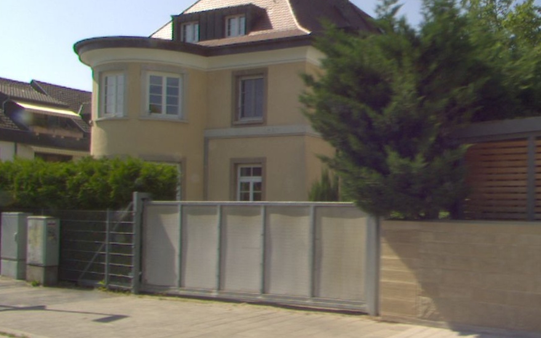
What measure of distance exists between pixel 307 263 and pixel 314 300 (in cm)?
58

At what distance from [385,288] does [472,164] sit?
6.78 ft

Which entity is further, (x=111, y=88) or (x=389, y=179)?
(x=111, y=88)

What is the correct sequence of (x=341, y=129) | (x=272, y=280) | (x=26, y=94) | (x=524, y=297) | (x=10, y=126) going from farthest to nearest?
(x=26, y=94)
(x=10, y=126)
(x=272, y=280)
(x=341, y=129)
(x=524, y=297)

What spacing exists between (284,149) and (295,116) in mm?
1188

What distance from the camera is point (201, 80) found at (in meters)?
23.7

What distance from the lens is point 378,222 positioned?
27.8ft

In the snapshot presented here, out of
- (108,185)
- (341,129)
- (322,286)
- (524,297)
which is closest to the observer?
(524,297)

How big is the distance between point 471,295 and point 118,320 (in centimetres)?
499

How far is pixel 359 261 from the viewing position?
28.6 feet

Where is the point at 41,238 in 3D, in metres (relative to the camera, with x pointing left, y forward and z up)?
(4.67, 13.88, -1.43)

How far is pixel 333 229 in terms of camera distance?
29.8 feet

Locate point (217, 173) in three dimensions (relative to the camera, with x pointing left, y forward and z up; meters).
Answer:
(1.87, 23.48, -0.20)

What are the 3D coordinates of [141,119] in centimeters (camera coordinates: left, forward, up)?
(438, 2296, 165)

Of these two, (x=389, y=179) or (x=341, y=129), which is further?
(x=341, y=129)

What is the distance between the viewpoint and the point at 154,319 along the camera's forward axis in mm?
8918

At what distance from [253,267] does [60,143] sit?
3830 cm

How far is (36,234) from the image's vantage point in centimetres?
1407

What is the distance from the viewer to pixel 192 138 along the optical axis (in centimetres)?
2342

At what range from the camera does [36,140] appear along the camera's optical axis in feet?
146

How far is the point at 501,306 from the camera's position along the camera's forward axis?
685 cm

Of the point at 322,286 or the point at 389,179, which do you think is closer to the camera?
the point at 389,179

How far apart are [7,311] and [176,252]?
280 centimetres
